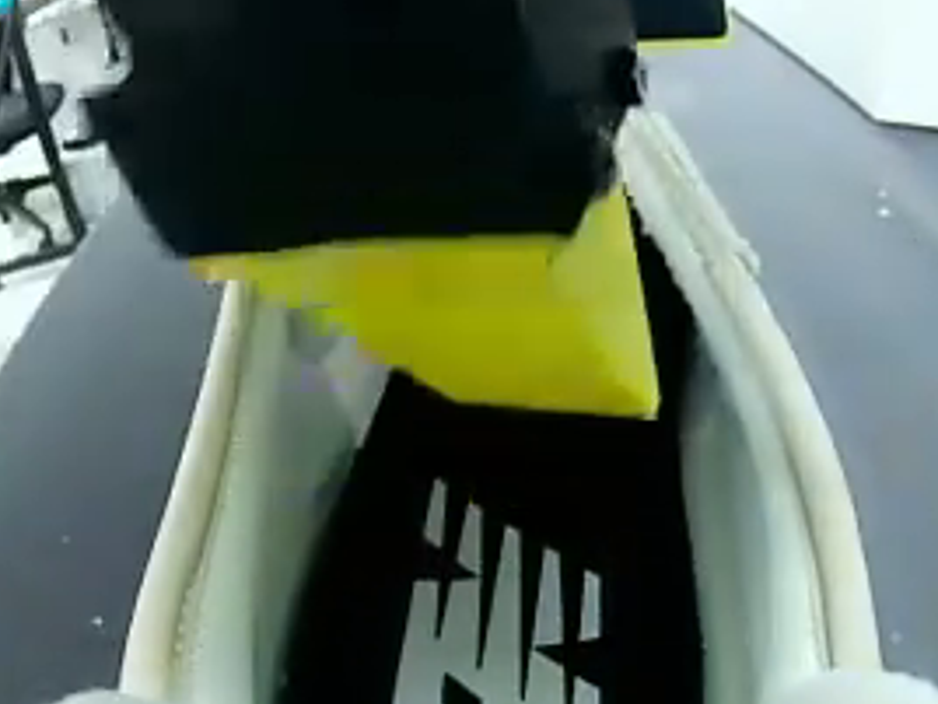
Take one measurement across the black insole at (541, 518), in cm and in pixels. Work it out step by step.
Physical size ≈ 5.8 cm
Opposite edges: (330, 518), (684, 518)
Apparent size = 684 - 330 = 354 px
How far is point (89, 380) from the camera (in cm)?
21.1
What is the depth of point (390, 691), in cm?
9.9
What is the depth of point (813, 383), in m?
0.203
